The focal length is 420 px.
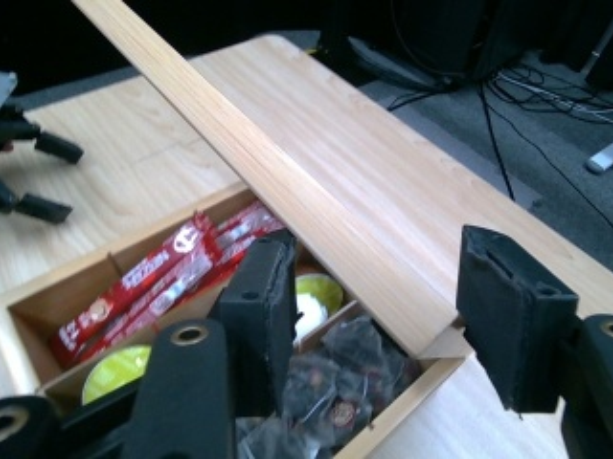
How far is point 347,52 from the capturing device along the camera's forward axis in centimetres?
172.0

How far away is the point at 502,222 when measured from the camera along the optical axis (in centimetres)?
44.4

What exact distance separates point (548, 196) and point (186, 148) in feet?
4.340

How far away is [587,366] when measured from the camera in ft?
0.194

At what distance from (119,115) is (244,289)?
525 mm

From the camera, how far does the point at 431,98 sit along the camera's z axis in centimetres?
170.0

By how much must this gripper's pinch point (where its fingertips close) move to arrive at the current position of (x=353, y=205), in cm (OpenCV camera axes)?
(3.3, -3.3, 33.9)

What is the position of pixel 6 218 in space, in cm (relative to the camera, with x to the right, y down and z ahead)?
(-28.9, -1.0, 42.7)

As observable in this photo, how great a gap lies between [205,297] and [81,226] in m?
0.198

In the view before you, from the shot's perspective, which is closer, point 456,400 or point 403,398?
point 403,398

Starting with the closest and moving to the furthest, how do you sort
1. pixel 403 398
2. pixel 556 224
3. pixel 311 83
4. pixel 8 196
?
1. pixel 403 398
2. pixel 8 196
3. pixel 311 83
4. pixel 556 224

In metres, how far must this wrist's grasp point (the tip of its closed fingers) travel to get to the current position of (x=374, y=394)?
0.196

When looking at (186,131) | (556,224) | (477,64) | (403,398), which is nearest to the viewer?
(403,398)

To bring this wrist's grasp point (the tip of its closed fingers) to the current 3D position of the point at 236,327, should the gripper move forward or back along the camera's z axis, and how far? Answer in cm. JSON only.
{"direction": "back", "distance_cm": 3.9}

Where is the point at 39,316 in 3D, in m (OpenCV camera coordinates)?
(-0.189, 0.062, 0.311)

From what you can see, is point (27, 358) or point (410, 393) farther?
point (27, 358)

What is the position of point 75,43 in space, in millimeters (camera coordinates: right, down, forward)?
(-686, -559, 1300)

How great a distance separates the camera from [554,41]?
1849 millimetres

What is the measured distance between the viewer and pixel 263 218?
14.36 inches

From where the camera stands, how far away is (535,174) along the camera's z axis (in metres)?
1.441

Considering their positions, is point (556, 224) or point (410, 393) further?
point (556, 224)

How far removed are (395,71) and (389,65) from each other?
0.037 meters

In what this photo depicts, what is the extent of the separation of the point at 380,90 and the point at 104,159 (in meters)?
1.437

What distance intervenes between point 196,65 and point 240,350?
1.979ft

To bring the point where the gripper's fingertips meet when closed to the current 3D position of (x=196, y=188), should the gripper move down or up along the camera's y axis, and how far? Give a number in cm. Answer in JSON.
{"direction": "up", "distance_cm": 5.1}

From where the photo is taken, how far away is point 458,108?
1.665 m

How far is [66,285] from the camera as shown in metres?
0.308
